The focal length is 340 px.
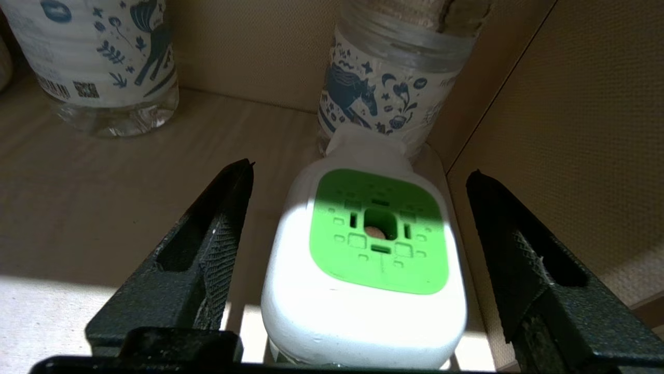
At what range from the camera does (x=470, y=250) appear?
0.599 feet

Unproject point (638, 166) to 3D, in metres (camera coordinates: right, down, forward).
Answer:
(0.097, -0.006, 0.103)

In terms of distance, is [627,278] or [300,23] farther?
[300,23]

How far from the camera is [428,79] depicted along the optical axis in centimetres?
16.0

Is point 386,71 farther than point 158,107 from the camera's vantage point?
No

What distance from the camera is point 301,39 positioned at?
218 mm

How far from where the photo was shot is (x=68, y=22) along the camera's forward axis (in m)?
0.154

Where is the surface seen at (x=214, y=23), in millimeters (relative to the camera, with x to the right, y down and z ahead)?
(-74, -105, 213)

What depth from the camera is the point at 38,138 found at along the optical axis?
0.195 m

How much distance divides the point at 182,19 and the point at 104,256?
0.149m

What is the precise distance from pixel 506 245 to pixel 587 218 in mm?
54

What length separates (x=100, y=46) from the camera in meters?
0.164

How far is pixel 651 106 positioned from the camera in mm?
103

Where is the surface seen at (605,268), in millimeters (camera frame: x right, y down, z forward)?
(90, 27, 107)

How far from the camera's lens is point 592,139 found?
0.122m

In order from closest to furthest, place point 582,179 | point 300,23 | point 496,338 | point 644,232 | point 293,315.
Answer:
point 293,315 → point 644,232 → point 582,179 → point 496,338 → point 300,23

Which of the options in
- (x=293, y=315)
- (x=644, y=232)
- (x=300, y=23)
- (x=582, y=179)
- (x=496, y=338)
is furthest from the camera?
(x=300, y=23)

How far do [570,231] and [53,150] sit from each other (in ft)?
0.859

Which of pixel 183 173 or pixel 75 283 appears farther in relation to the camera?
pixel 183 173

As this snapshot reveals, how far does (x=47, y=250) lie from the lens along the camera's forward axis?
148 millimetres

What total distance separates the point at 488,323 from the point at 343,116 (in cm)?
12.7

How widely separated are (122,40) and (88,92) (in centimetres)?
3.6

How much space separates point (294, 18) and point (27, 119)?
176 millimetres
